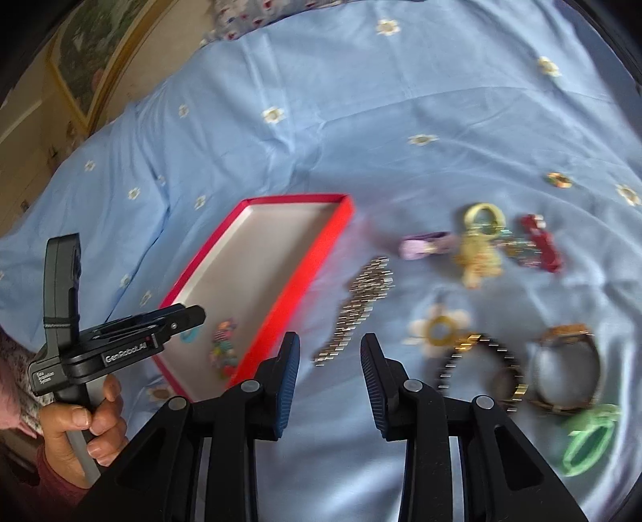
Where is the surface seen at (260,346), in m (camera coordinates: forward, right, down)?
(0.204, -0.058, 0.062)

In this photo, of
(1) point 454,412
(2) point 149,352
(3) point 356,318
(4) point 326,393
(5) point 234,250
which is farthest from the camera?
(5) point 234,250

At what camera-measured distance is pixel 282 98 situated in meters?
0.44

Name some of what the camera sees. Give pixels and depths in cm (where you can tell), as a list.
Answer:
- flower tie (439, 327)
- watch (566, 369)
- black-and-gold bracelet (481, 361)
- tray (297, 281): 23.3 cm
- green clip (590, 437)
- red clip (541, 240)

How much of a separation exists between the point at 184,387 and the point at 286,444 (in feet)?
0.53

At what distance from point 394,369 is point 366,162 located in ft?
1.08

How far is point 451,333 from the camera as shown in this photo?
159 millimetres

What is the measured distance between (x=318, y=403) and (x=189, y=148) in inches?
29.72

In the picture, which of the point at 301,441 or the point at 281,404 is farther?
the point at 301,441

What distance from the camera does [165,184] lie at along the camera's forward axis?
706 millimetres

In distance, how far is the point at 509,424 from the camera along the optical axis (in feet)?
0.17

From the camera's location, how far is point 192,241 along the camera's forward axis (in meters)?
0.50

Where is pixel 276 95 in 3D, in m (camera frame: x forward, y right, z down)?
(0.441, -0.113, -0.403)

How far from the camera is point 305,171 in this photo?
0.42 metres

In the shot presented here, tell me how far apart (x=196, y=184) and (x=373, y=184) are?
1.918ft

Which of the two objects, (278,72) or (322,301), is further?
(278,72)

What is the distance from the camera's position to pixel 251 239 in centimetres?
35.6

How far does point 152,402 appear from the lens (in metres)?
0.22
